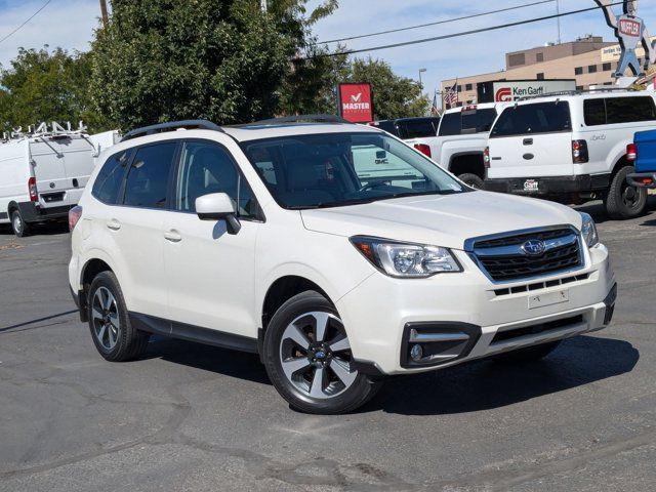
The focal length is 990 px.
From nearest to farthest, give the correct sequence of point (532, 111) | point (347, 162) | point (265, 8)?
point (347, 162) → point (532, 111) → point (265, 8)

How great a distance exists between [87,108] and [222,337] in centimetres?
4214

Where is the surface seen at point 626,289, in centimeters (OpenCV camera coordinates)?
(300, 44, 991)

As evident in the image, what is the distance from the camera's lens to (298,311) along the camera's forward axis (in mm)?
5914

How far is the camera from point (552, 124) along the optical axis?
15969mm

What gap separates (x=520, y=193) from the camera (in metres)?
16.5

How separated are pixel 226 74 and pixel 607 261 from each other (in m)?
19.2

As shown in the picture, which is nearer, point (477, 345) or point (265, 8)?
point (477, 345)

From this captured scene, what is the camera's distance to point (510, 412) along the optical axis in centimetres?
585

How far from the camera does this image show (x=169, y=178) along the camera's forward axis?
7.32m

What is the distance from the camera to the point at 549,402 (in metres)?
6.00

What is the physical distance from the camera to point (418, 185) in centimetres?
688

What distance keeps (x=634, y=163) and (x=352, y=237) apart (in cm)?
1040

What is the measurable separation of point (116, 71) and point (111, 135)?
3.97 m

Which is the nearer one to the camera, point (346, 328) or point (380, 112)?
point (346, 328)

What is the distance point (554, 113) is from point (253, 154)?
1031cm

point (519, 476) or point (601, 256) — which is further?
point (601, 256)

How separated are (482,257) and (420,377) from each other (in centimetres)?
155

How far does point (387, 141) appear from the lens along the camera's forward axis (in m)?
7.36

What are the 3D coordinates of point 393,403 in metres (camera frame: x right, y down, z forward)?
(0.41, 0.99, 6.22)

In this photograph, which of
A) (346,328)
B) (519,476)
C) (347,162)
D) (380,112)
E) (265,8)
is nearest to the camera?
(519,476)

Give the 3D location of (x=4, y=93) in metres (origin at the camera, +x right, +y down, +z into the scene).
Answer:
(-17.51, -8.24, 53.50)

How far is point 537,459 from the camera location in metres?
4.96
